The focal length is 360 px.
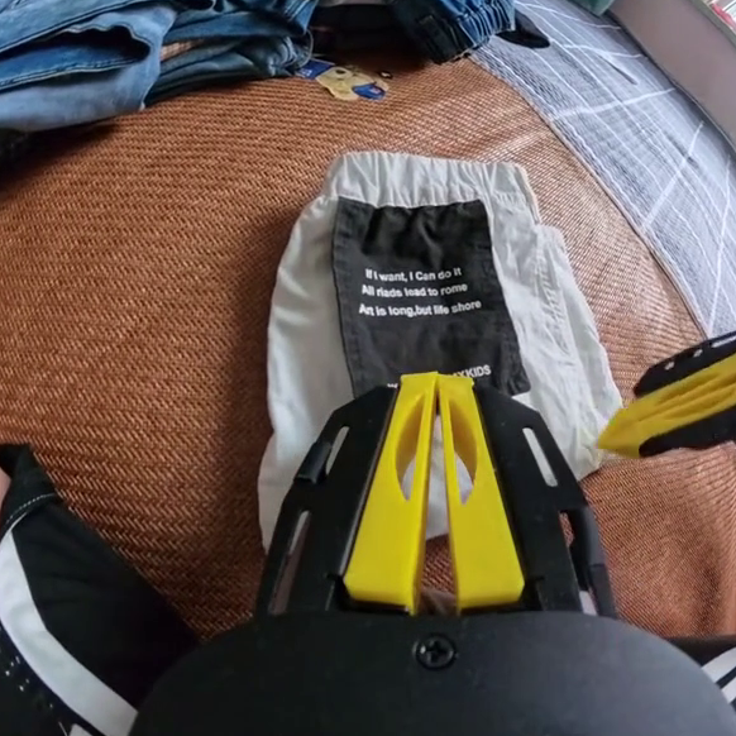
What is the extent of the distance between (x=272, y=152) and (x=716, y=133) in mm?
3688

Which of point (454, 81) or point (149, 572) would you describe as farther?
point (454, 81)

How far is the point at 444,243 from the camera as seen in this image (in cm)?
35.4

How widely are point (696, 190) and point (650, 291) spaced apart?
101.3 centimetres

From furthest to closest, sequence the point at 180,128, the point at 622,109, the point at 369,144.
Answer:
the point at 622,109
the point at 369,144
the point at 180,128

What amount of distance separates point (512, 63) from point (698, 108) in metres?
3.03

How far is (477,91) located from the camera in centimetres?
56.7

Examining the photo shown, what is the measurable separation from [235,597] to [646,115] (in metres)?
2.00

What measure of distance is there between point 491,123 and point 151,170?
57.1 centimetres

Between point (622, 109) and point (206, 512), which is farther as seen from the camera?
point (622, 109)

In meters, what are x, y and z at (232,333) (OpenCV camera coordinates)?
(-0.132, -0.033, 0.334)

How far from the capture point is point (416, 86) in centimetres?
52.1

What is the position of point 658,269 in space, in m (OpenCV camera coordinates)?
(0.656, -0.237, 0.618)

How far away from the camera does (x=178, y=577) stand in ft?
0.87

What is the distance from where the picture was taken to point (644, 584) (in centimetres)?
38.9

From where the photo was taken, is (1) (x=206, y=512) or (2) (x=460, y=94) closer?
(1) (x=206, y=512)

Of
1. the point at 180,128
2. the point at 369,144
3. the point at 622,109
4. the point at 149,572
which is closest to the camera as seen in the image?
the point at 149,572

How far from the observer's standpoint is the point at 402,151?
46.8 centimetres

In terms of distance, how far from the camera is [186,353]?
0.32 meters

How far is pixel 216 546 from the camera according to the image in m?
0.28

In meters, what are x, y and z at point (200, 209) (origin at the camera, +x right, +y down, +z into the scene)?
(-0.188, -0.169, 0.350)

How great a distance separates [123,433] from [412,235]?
337mm

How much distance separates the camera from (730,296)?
80.0cm
